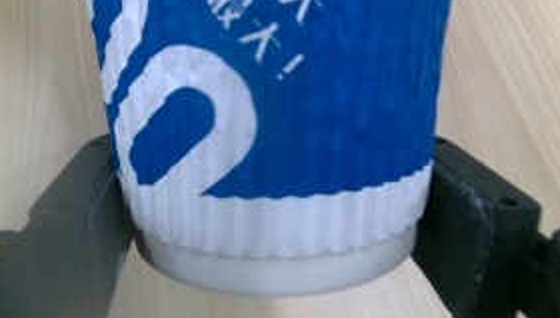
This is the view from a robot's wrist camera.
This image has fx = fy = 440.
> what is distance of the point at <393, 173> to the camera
About 7.0 centimeters.
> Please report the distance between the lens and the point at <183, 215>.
Approximately 6.7 centimeters.
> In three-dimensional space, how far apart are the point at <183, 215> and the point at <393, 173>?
Around 3.3 centimeters, point to point.
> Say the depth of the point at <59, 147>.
I'd estimate 19.3 centimeters.
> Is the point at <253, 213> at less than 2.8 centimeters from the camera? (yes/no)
No
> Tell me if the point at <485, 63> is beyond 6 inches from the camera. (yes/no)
Yes
